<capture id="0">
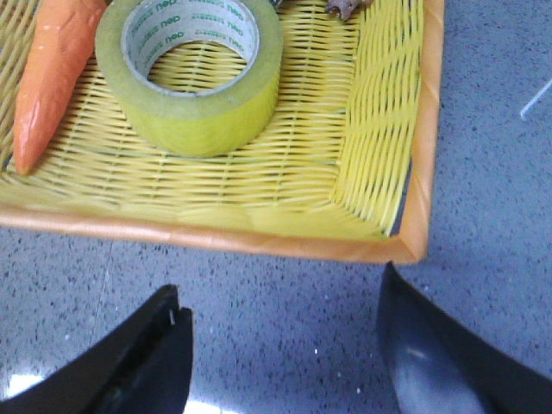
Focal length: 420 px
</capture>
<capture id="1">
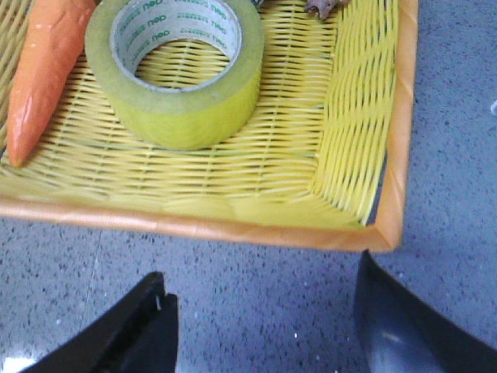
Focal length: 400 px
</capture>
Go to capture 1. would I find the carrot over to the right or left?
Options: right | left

left

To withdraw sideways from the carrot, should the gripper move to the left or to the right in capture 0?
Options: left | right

right

